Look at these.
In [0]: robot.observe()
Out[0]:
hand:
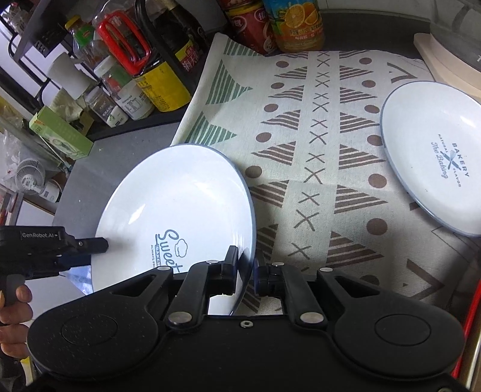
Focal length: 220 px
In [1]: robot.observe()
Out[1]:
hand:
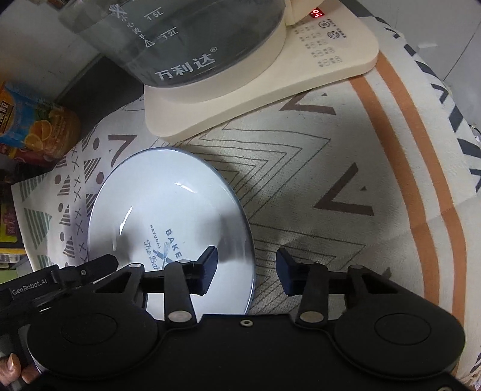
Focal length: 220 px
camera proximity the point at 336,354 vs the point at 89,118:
The point at 336,354
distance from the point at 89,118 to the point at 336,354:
13.7 inches
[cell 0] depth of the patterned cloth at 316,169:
7.9 inches
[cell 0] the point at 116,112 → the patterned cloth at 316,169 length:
14.6 inches
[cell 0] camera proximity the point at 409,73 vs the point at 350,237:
The point at 350,237
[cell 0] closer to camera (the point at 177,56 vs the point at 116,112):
The point at 177,56
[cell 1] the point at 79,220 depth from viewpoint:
9.1 inches
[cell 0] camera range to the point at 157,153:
7.9 inches
